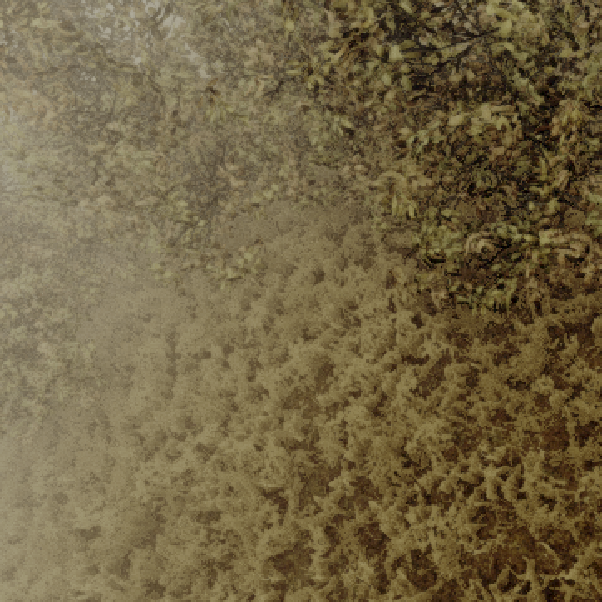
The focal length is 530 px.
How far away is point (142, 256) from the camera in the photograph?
42.8 feet

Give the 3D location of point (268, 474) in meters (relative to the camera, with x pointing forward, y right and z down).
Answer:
(8.15, -0.38, 2.43)

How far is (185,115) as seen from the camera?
769 cm

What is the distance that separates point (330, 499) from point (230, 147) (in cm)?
582

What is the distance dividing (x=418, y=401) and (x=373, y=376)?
1.11 m

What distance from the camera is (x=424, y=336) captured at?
755 cm

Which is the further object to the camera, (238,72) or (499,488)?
(238,72)

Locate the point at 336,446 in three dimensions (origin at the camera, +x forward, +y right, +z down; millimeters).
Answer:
(7642, 557, 1961)

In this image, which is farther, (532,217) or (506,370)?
(506,370)

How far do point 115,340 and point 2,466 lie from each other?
115 inches

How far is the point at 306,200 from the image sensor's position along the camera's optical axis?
9506 mm

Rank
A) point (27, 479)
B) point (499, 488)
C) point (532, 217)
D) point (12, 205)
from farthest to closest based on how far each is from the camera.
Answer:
point (27, 479) → point (12, 205) → point (499, 488) → point (532, 217)

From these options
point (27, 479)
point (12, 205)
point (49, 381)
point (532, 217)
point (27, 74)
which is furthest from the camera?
point (27, 479)

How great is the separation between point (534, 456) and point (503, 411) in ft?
2.55

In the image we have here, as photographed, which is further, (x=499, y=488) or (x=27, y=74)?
(x=27, y=74)

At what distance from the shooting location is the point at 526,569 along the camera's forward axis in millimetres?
5844

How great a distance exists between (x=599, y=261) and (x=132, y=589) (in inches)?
291

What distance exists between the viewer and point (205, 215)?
9.86 m

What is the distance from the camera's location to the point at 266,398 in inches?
354

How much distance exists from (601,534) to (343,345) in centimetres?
437

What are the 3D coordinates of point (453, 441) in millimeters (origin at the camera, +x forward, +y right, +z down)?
(7005, 2035, 1810)

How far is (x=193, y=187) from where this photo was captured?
9284 mm

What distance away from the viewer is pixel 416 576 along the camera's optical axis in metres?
6.52
